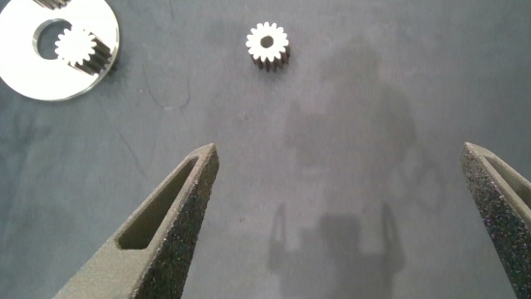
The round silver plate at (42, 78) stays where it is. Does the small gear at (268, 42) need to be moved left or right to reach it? Left
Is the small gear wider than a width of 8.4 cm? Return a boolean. False
